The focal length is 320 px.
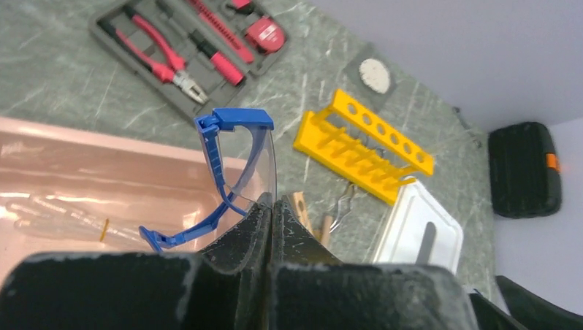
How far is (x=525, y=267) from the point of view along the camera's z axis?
0.78 m

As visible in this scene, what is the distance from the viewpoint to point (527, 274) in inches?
30.40

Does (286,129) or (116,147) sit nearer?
(116,147)

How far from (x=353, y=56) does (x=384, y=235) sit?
375mm

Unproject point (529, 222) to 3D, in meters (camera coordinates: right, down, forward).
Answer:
(0.614, 0.148, 0.811)

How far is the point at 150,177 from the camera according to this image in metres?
0.33

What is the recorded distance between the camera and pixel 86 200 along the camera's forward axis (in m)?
0.35

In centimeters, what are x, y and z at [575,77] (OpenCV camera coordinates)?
(62.3, -19.3, 68.8)

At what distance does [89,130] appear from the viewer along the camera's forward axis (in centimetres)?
37.5

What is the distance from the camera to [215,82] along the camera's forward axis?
1.518 ft

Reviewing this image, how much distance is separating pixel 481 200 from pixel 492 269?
17.2 centimetres

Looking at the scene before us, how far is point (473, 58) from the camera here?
2.278 feet

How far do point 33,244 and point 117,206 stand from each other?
3.35 inches

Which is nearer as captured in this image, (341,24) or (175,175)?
(175,175)

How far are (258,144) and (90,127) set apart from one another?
1.073ft

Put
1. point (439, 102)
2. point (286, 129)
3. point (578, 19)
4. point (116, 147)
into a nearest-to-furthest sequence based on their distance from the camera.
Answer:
point (116, 147)
point (286, 129)
point (578, 19)
point (439, 102)

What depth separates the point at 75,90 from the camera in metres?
0.38

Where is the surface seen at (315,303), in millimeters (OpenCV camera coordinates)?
(2, 14, 32)

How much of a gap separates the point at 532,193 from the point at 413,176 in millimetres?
338

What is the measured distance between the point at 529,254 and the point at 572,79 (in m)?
0.42

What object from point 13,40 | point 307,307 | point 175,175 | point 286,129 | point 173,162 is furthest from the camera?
point 286,129

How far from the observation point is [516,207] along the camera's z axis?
79.0cm

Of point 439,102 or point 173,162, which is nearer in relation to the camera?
point 173,162
